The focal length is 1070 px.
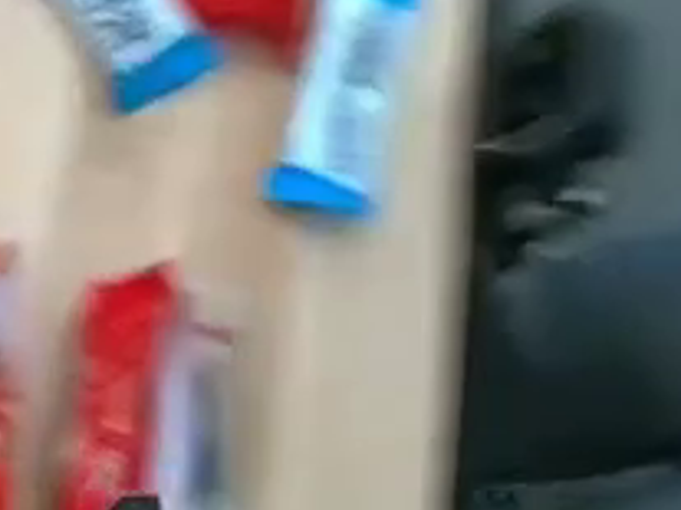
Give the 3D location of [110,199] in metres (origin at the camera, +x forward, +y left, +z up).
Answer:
(0.296, 0.065, 0.016)

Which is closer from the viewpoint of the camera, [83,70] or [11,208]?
[11,208]

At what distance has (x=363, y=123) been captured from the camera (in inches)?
13.50

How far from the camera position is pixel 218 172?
0.319 m

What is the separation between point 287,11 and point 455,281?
0.338 ft

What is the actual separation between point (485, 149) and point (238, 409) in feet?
0.422

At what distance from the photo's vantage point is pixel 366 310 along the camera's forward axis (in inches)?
13.30

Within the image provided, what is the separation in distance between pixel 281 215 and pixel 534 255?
10.1cm

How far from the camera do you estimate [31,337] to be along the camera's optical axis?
0.272 meters

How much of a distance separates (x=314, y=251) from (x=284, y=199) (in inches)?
0.79

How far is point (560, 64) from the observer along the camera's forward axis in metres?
0.355

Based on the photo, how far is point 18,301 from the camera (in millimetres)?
273

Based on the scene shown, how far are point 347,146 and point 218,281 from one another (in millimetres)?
62

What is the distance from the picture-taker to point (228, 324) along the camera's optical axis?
30.8 cm

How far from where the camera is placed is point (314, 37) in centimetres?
34.4

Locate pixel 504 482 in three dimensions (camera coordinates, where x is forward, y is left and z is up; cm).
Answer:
(35.7, -5.4, -7.6)

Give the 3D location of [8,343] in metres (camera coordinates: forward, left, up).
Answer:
(0.267, 0.086, -0.023)

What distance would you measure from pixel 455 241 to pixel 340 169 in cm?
5.5

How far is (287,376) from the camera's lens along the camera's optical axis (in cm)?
31.4
